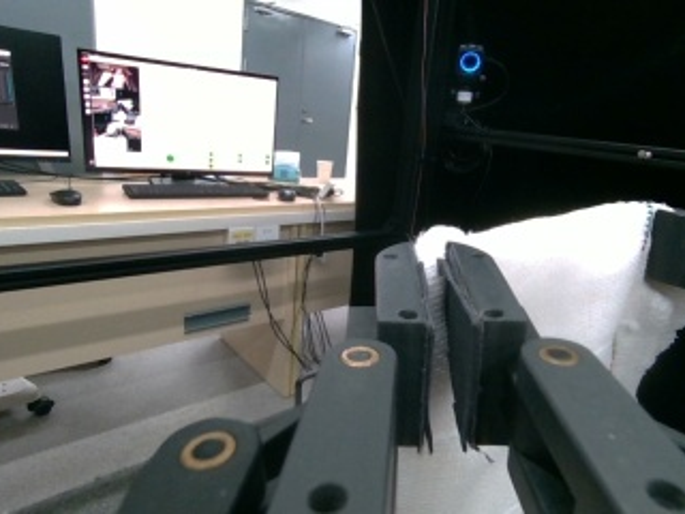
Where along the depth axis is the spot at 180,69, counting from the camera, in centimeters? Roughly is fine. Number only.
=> 154
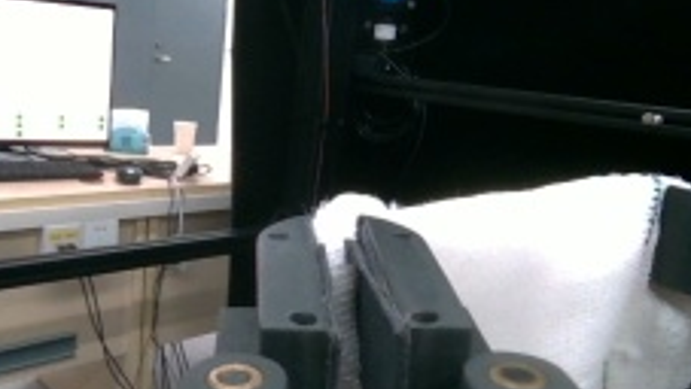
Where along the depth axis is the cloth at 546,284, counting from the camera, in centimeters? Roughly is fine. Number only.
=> 15
